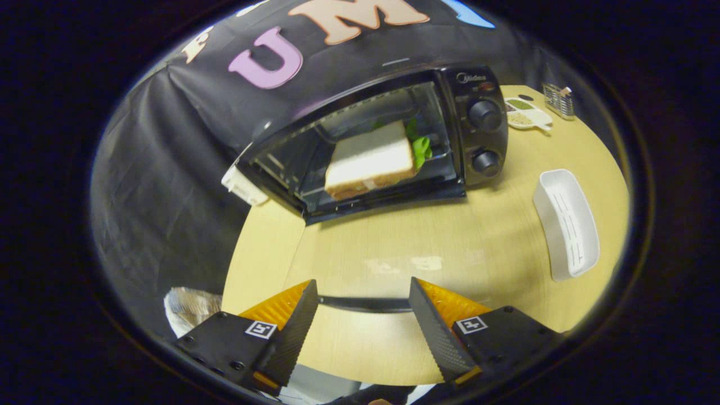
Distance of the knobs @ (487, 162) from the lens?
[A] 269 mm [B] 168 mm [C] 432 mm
B
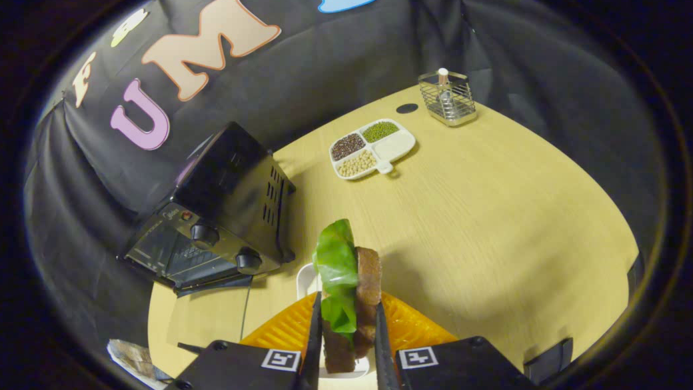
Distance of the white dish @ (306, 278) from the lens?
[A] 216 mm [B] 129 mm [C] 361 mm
A
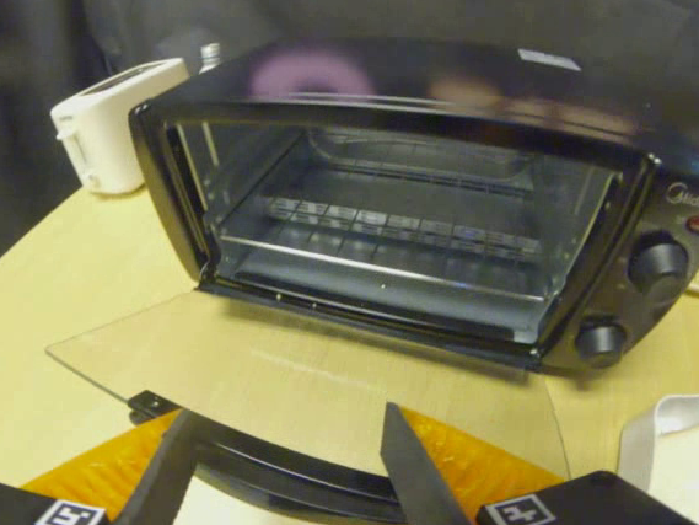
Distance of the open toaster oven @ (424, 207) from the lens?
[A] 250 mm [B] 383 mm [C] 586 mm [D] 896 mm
B
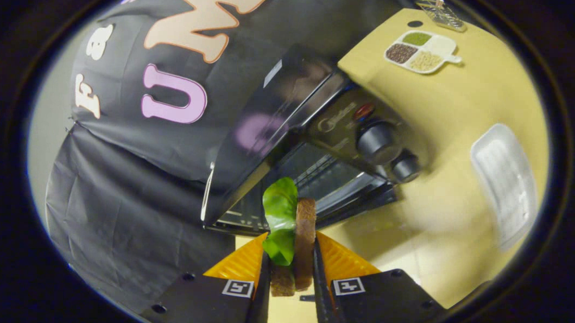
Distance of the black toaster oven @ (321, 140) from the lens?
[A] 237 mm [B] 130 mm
B
